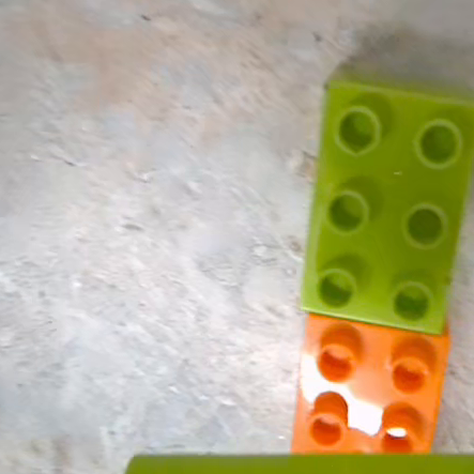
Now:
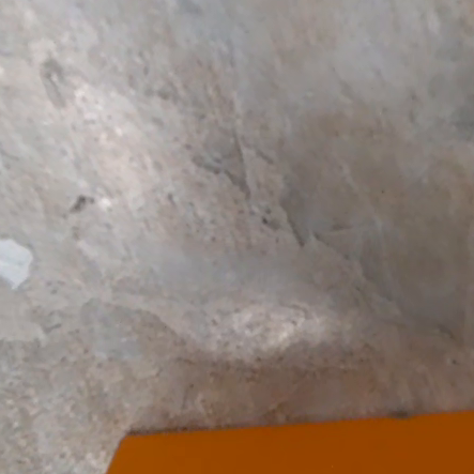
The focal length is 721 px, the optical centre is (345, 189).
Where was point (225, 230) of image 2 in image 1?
out of view
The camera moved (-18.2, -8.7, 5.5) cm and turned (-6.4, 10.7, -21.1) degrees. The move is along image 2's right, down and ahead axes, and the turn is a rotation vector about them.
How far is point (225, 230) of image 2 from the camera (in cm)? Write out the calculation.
Same point in image 1: out of view, so can't triangulate
Estimated depth ~ 9.8 cm
